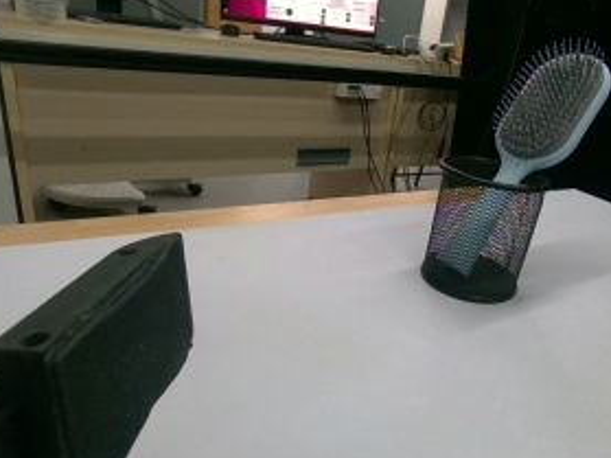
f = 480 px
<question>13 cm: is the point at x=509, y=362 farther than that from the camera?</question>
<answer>Yes</answer>
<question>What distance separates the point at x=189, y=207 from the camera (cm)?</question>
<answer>207</answer>
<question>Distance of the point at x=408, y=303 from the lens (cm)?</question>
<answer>36</answer>
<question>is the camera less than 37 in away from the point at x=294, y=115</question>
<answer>No</answer>
